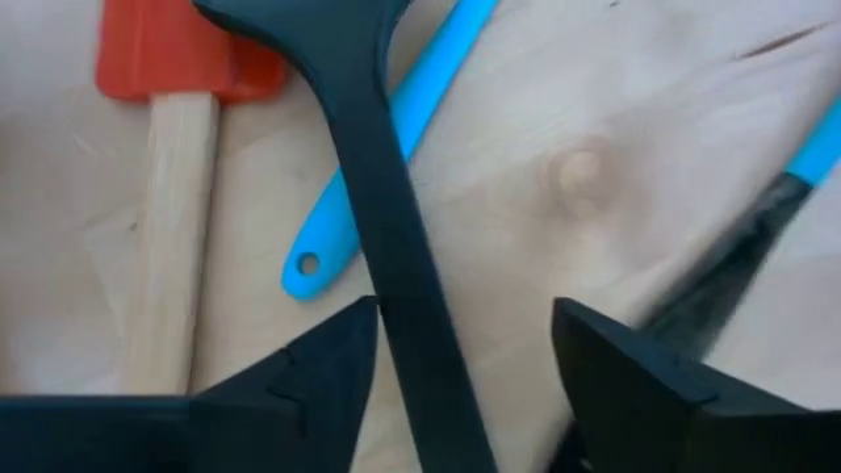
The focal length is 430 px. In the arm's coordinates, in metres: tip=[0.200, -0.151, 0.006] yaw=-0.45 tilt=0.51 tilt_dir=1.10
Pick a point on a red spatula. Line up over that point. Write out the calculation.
Red spatula: pixel (178, 59)
Spot straight below the gripper: (457, 314)
Error right in the image ≈ -0.091 m
Error up in the image ≈ 0.082 m
Image right, in the arm's axes = (cos(yaw), sin(yaw)) = (cos(-0.45), sin(-0.45)) = (0.900, -0.435)
Image up, in the arm's axes = (-sin(yaw), cos(yaw)) = (0.435, 0.900)
Move = error right · image right + error up · image up = -0.091 · (0.900, -0.435) + 0.082 · (0.435, 0.900) = (-0.046, 0.113) m
Goal = tip + move = (0.200, -0.151) + (-0.046, 0.113) = (0.154, -0.038) m
Distance to move = √((-0.046)² + 0.113²) = 0.122 m
Already lined up (within 0.02 m)? 0.122 ≥ 0.02, so no
